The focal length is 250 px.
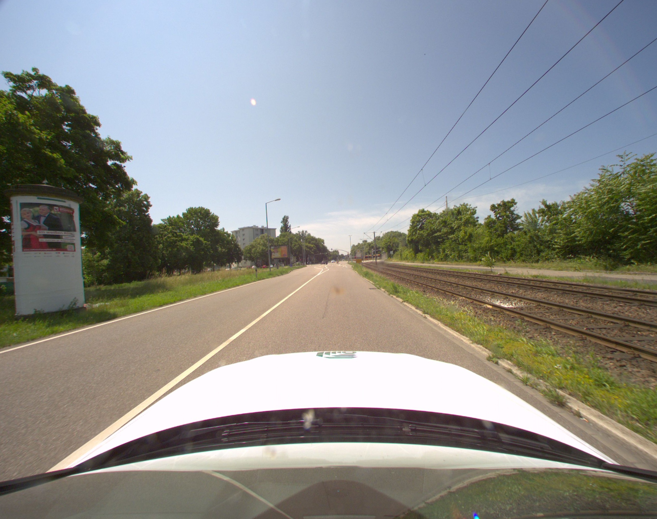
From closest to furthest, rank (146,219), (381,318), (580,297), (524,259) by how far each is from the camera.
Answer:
(381,318) < (580,297) < (524,259) < (146,219)

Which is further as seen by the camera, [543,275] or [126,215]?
[126,215]

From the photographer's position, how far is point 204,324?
6.32 meters

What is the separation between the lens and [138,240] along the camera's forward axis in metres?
36.1

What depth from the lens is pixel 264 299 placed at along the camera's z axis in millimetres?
10147

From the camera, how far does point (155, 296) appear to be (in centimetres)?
1250

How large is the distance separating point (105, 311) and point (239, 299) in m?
4.17

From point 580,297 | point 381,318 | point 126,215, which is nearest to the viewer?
point 381,318

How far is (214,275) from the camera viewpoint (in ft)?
75.4

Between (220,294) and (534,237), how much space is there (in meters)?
25.8

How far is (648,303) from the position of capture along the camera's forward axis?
6208 millimetres

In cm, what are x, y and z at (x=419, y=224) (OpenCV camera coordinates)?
(1872, -728, 5338)

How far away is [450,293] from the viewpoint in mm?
9713

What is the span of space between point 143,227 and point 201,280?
26213mm

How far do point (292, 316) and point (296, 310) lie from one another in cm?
80

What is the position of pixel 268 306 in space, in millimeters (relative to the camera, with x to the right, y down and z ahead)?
(-2242, 1656, 8484)

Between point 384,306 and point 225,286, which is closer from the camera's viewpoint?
point 384,306

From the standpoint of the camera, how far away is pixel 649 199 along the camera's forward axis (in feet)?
42.4

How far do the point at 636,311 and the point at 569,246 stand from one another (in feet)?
58.3

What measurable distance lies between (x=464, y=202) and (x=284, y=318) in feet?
139

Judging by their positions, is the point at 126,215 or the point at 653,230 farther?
the point at 126,215

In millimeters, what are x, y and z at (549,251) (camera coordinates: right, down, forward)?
(18056, -513, 20552)

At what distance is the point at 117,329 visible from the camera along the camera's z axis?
242 inches
